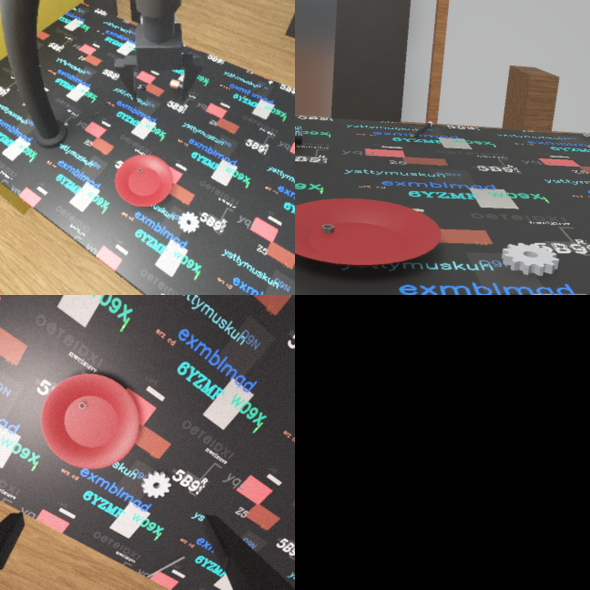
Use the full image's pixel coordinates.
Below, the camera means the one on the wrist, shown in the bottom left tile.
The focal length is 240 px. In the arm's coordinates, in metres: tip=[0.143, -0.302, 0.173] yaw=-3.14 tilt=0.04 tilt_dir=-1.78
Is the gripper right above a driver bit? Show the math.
Driver bit: pixel (166, 567)
Spot straight below the gripper: (114, 403)
Error right in the picture ≈ 0.104 m
Error up in the picture ≈ -0.316 m
Picture right, in the arm's axes = (cos(yaw), sin(yaw)) = (cos(-3.14), sin(-3.14)) = (-1.000, -0.002)
Picture up, in the arm's axes = (-sin(yaw), cos(yaw)) = (0.002, -1.000)
Move = error right × picture right + error up × picture up = 0.104 × (-1.000, -0.002) + (-0.316) × (0.002, -1.000) = (-0.105, 0.316) m
New position = tip + move = (0.143, -0.302) + (-0.105, 0.316) = (0.038, 0.014) m
Distance to move = √((-0.105)² + 0.316²) = 0.333 m
Lined up (within 0.02 m)? 0.333 ≥ 0.02, so no
